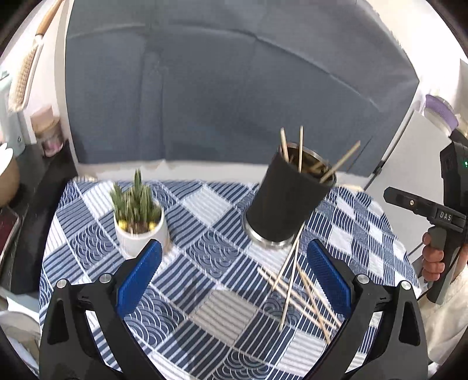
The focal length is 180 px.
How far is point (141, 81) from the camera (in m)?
0.26
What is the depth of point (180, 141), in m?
0.38
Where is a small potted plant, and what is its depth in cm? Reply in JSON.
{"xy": [139, 217], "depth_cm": 19.8}
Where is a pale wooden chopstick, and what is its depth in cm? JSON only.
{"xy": [348, 155], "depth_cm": 23.5}
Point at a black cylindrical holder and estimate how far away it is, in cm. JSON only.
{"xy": [288, 195], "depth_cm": 24.7}
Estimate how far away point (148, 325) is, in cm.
16.9
